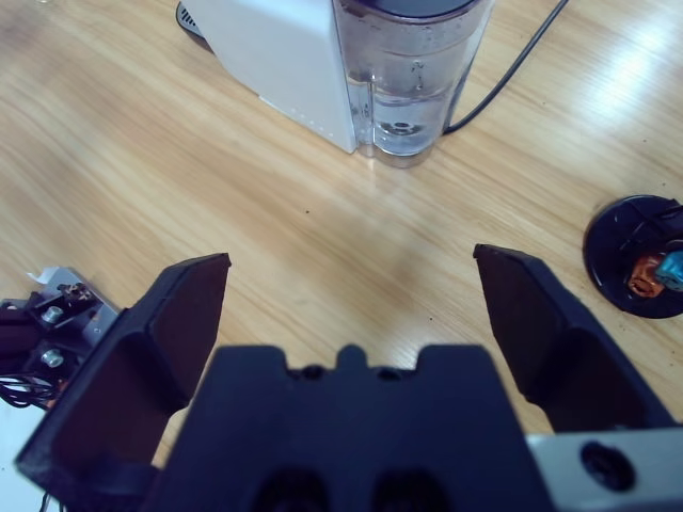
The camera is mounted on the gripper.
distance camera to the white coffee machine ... 204 millimetres
